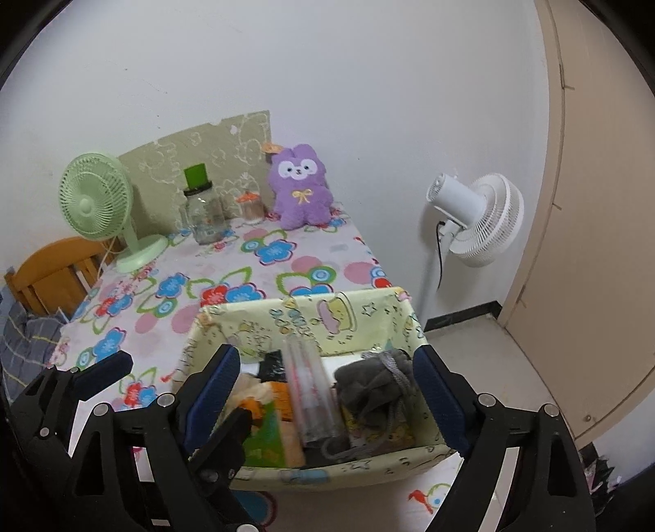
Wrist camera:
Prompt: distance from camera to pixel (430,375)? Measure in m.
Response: 0.091

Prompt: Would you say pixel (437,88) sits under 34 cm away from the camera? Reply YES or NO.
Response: NO

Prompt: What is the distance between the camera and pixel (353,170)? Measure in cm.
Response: 65.6

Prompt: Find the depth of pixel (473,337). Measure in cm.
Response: 112.3

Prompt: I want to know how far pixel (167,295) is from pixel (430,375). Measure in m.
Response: 0.465

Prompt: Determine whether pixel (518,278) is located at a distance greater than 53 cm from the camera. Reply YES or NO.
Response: YES

